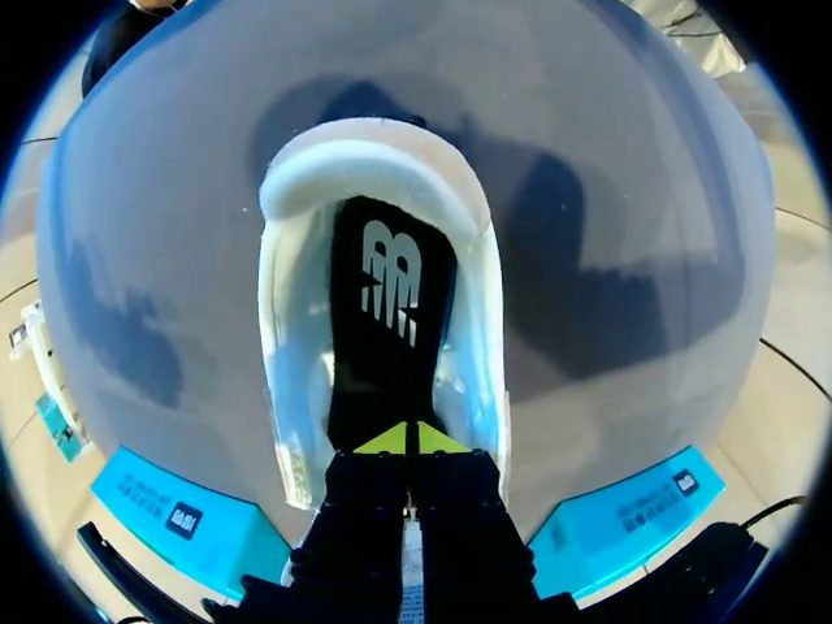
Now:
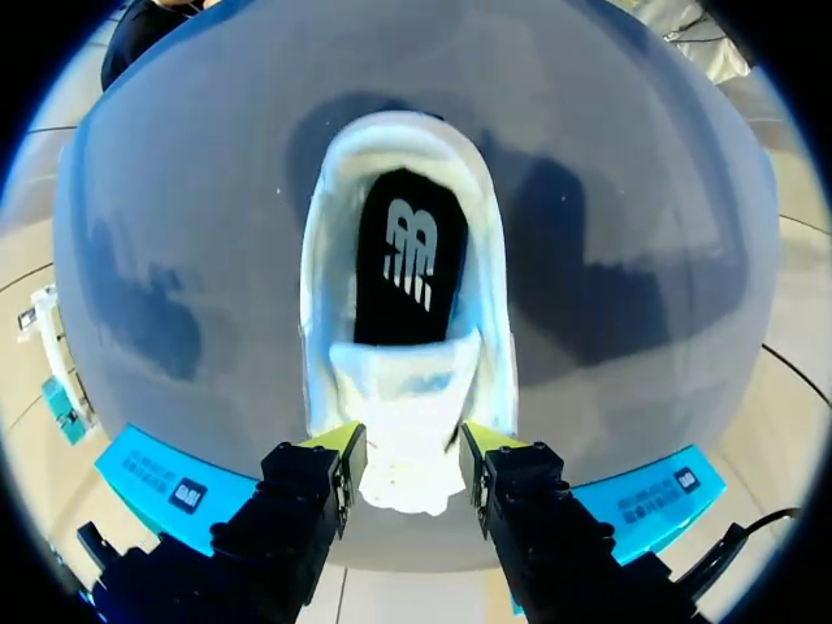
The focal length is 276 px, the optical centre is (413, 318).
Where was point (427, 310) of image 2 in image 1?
[412, 346]
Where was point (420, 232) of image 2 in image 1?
[401, 258]
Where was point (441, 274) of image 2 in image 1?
[427, 307]
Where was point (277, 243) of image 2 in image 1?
[247, 266]
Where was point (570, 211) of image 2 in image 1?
[565, 218]
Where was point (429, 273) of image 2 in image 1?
[413, 306]
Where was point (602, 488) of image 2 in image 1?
[604, 495]
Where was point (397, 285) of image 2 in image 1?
[377, 319]
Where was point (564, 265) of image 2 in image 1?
[560, 277]
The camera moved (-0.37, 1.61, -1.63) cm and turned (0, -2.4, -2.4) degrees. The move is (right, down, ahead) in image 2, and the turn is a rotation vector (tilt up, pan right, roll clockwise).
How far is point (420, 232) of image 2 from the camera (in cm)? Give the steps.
Same point in image 1: (401, 258)
Lens distortion: small
With the camera's turn undone = (401, 258) rotated by (0, 2.4, 2.4) degrees = (415, 258)
Parallax in y = 258 - 232 = 26 px
Pixels from centre = 258 - 318 = -60 px
Depth = (focal length * move down - pixels from centre * move ahead) / parallax = (276 * 1.61 - (-60) * (-1.63)) / 26 = (444.36 - 97.8) / 26 = 346.56 / 26 = 13.3 cm
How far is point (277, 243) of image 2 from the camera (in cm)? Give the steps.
Same point in image 1: (247, 266)
Lens distortion: too large to triangulate
Depth by eye ~ 18.4 cm
